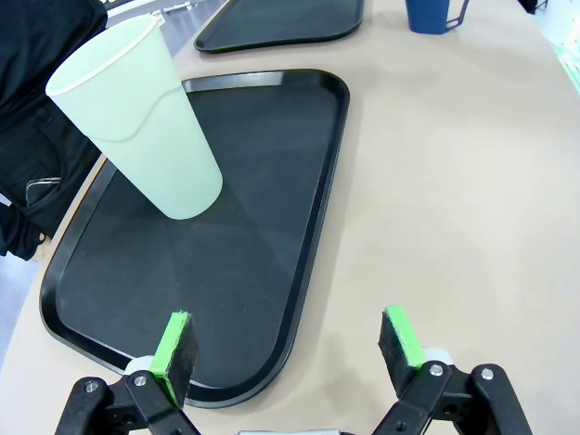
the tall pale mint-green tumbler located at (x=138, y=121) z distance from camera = 19.1 cm
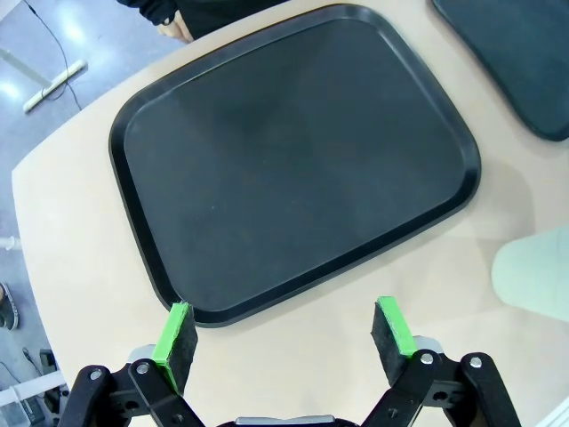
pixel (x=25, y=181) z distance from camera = 33.7 cm
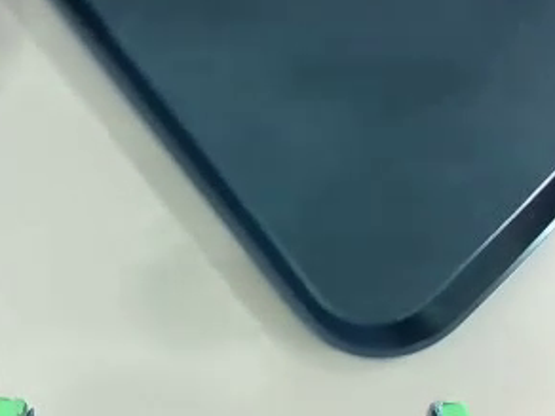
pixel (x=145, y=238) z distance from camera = 28.6 cm
